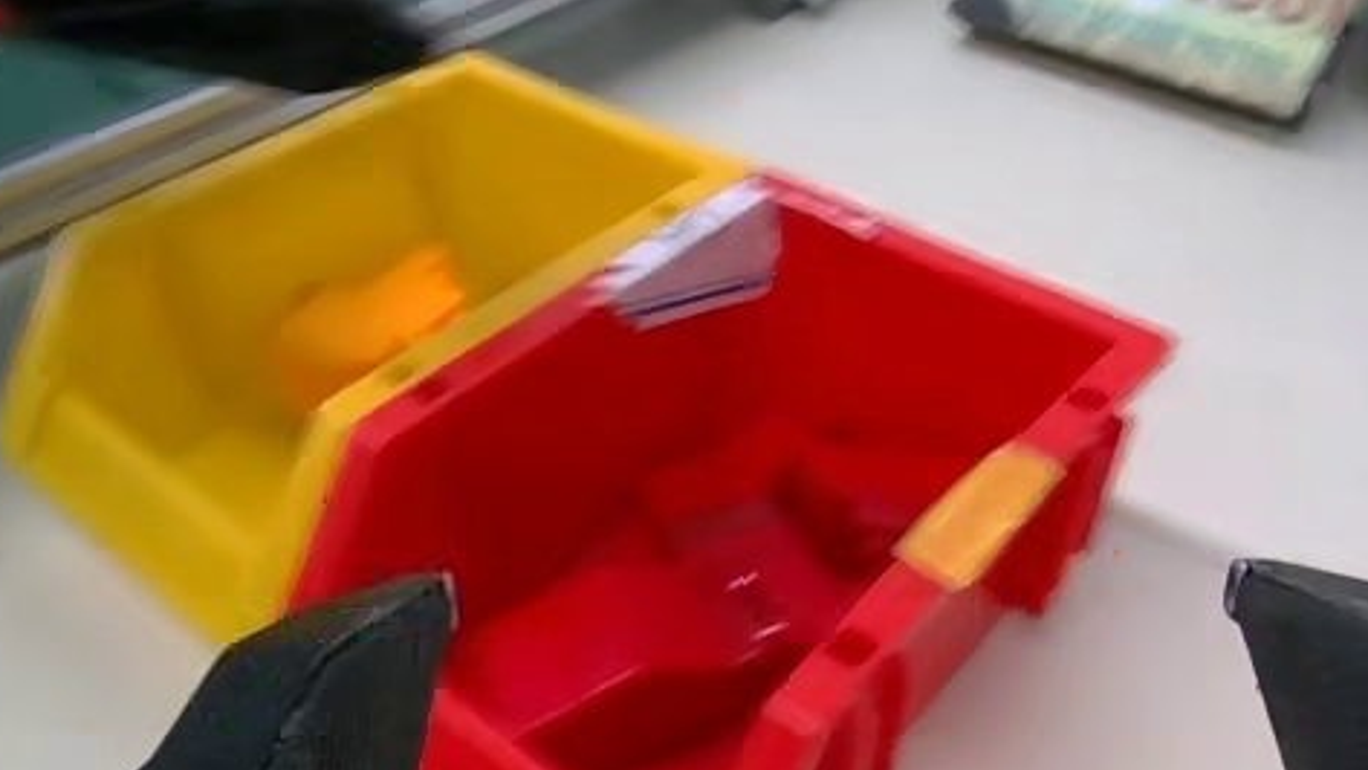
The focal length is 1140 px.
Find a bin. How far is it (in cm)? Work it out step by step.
Pixel: (195, 264)
Endpoints: (74, 516), (537, 79)
Span in pixels = sqrt((537 - 74)**2 + (516 - 79)**2) = 637 px
Physical span ~ 17.6 cm
Depth = focal length * physical span / span in pixels = 1140 * 17.6 / 637 = 31.5 cm
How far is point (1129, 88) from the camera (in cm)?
52.3
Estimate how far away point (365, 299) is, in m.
0.335
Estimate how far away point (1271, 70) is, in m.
0.475
